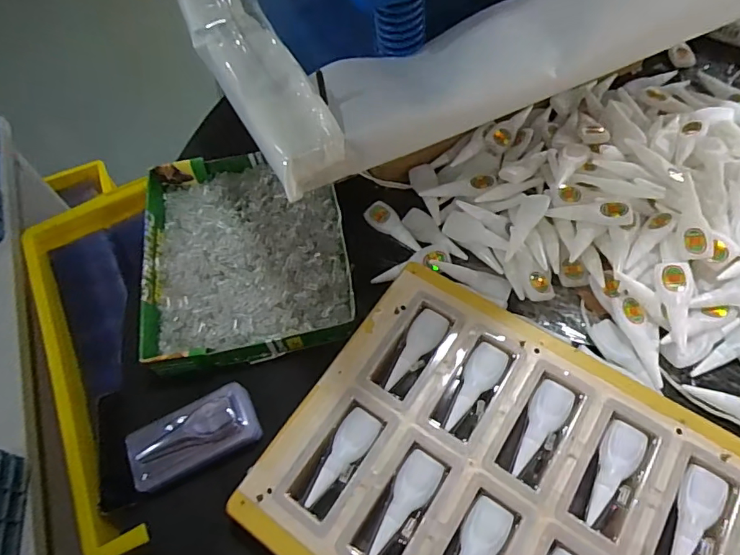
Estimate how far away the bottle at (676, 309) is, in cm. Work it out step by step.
Endpoints: (667, 262), (685, 348)
Actual span ~ 8.2 cm
Apparent span = sqrt((685 - 667)**2 + (348 - 262)**2) = 88 px
Focal length ~ 490 px
Depth = focal length * actual span / apparent span = 490 * 8.2 / 88 = 45.7 cm
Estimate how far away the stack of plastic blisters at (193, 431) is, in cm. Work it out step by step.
Endpoints: (130, 468), (253, 406)
Actual span ~ 12.4 cm
Apparent span = sqrt((253 - 130)**2 + (468 - 406)**2) = 138 px
Depth = focal length * actual span / apparent span = 490 * 12.4 / 138 = 44.0 cm
